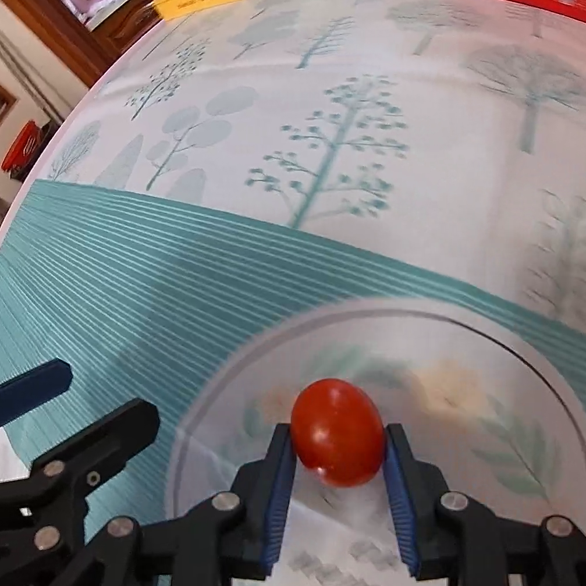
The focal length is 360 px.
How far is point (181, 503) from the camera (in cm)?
15.0
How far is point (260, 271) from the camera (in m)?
0.168
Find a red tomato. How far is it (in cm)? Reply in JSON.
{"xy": [338, 438], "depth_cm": 10.2}
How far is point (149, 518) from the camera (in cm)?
15.3
